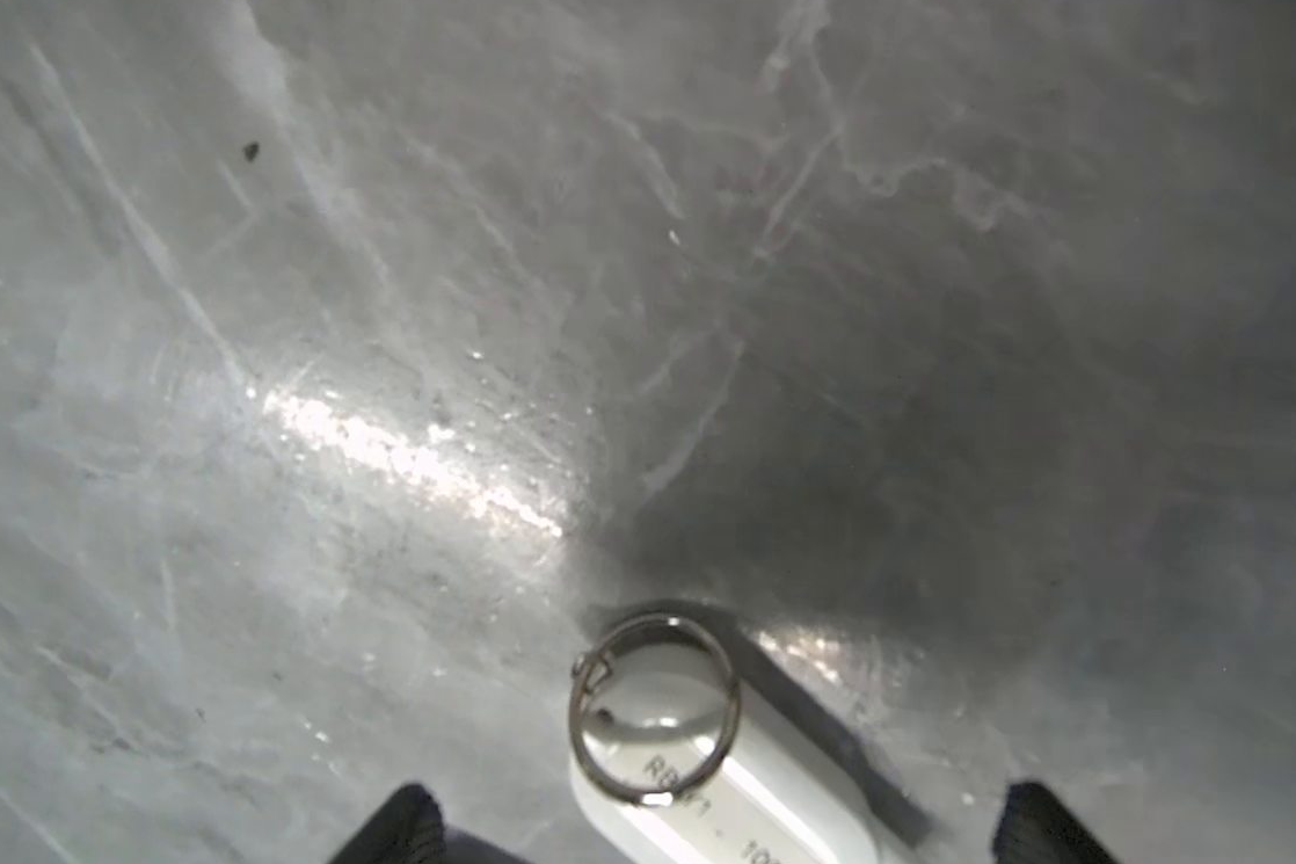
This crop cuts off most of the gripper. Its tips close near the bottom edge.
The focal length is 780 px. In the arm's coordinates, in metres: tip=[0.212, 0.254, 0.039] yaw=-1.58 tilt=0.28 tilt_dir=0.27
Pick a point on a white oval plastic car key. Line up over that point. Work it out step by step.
White oval plastic car key: pixel (751, 852)
Spot straight below the gripper: (710, 715)
Error right in the picture ≈ 0.007 m
Error up in the picture ≈ -0.019 m
Picture right, in the arm's axes = (cos(yaw), sin(yaw)) = (cos(-1.58), sin(-1.58)) = (-0.009, -1.000)
Picture up, in the arm's axes = (-sin(yaw), cos(yaw)) = (1.000, -0.009)
Move = error right × picture right + error up × picture up = 0.007 × (-0.009, -1.000) + (-0.019) × (1.000, -0.009) = (-0.019, -0.007) m
New position = tip + move = (0.212, 0.254) + (-0.019, -0.007) = (0.193, 0.247) m
Distance to move = √((-0.019)² + (-0.007)²) = 0.02025 m
Already lined up (within 0.02 m)? 0.02025 ≥ 0.02, so no
